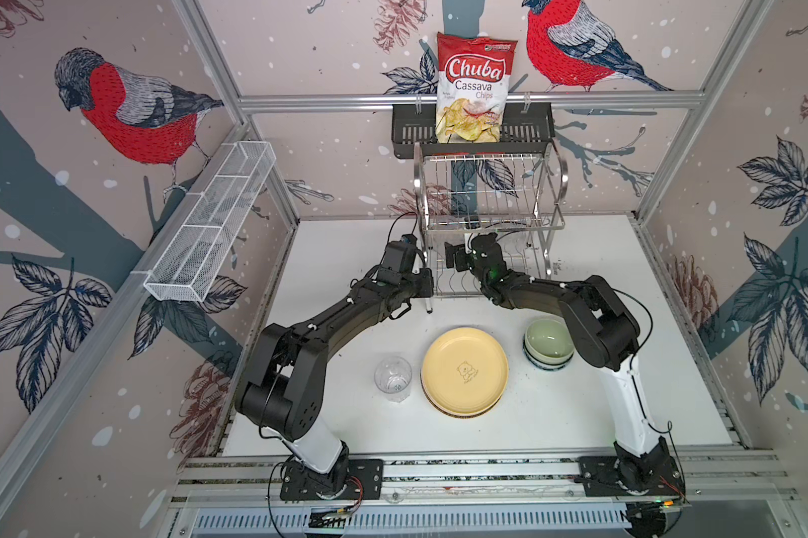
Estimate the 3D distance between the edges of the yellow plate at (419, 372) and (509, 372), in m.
0.21
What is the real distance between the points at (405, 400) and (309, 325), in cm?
42.9
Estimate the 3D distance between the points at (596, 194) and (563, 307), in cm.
75.4
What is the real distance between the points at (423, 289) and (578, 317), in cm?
36.5
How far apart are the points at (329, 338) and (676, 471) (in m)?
0.75
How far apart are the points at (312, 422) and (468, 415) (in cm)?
39.6
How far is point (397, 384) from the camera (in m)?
0.87
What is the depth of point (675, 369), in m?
0.90
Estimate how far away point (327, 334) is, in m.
0.51
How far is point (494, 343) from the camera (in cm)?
87.7
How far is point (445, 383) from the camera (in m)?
0.85
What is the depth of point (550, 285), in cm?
68.1
